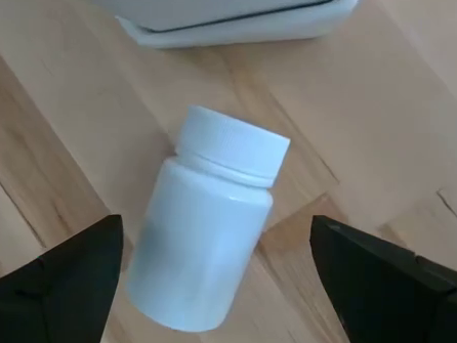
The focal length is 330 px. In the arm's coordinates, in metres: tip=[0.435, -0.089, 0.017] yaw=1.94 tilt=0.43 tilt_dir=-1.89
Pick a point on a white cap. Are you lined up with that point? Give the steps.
White cap: at (233, 143)
Where the gripper would land: (222, 226)
Error right in the picture ≈ 0.005 m
Error up in the picture ≈ 0.027 m
Picture right, in the arm's axes = (cos(yaw), sin(yaw)) = (cos(1.94), sin(1.94)) = (-0.361, 0.933)
Picture up, in the arm's axes = (-sin(yaw), cos(yaw)) = (-0.933, -0.361)
Move = error right · picture right + error up · picture up = 0.005 · (-0.361, 0.933) + 0.027 · (-0.933, -0.361) = (-0.027, -0.005) m
Goal = tip + move = (0.435, -0.089) + (-0.027, -0.005) = (0.408, -0.094) m
Distance to move = √((-0.027)² + (-0.005)²) = 0.027 m
Lined up (within 0.02 m)? 0.027 ≥ 0.02, so no
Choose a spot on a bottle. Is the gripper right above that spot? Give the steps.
Bottle: at (210, 201)
Where the gripper would land: (222, 226)
Error right in the picture ≈ 0.000 m
Error up in the picture ≈ 0.010 m
Picture right, in the arm's axes = (cos(yaw), sin(yaw)) = (cos(1.94), sin(1.94)) = (-0.361, 0.933)
Picture up, in the arm's axes = (-sin(yaw), cos(yaw)) = (-0.933, -0.361)
Move = error right · picture right + error up · picture up = 0.000 · (-0.361, 0.933) + 0.010 · (-0.933, -0.361) = (-0.009, -0.004) m
Goal = tip + move = (0.435, -0.089) + (-0.009, -0.004) = (0.426, -0.093) m
Distance to move = √((-0.009)² + (-0.004)²) = 0.010 m
Lined up (within 0.02 m)? 0.010 < 0.02, so yes
